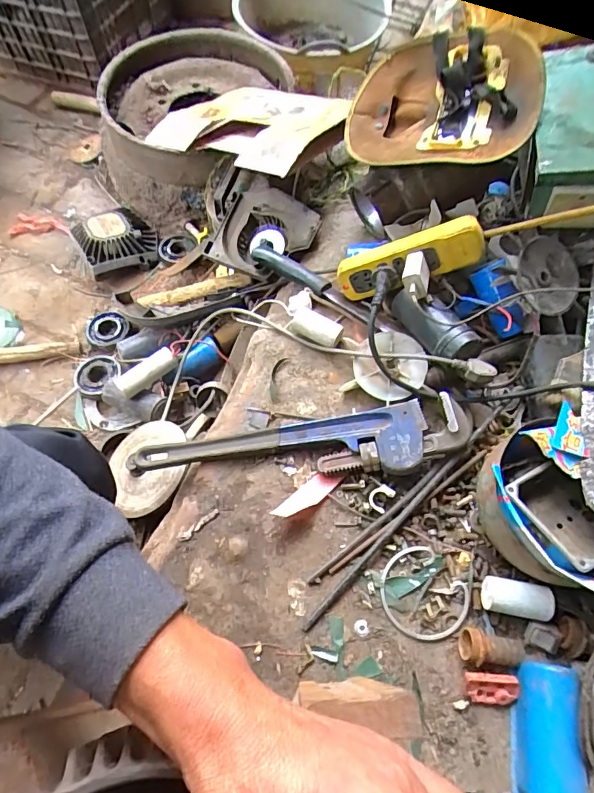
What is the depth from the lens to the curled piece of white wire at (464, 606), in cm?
52.3
